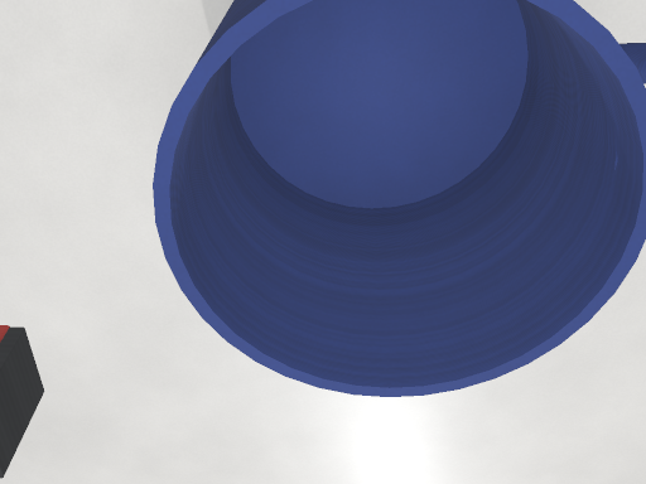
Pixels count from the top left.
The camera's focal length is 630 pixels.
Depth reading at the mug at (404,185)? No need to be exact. Approx. 0.20 metres.
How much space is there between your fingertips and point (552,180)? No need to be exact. Approx. 0.08 metres.
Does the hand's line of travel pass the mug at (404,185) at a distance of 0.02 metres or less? No.
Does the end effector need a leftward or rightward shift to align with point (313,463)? Left.
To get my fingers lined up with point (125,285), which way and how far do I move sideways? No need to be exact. 0.08 metres left.
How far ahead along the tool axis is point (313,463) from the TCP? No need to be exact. Approx. 0.11 metres.
